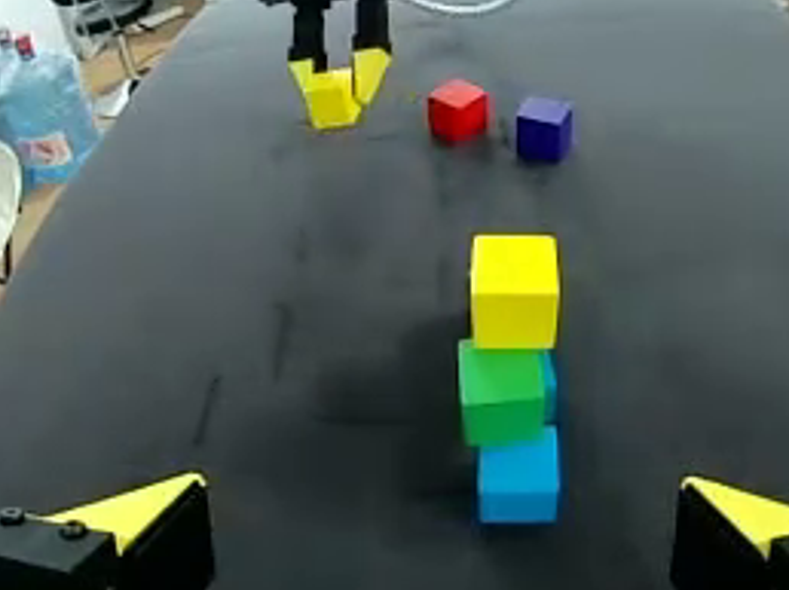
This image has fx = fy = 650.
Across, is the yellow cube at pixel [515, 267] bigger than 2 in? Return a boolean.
false
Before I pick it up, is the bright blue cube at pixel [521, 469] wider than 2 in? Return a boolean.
false
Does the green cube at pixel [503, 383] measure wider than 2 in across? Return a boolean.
false
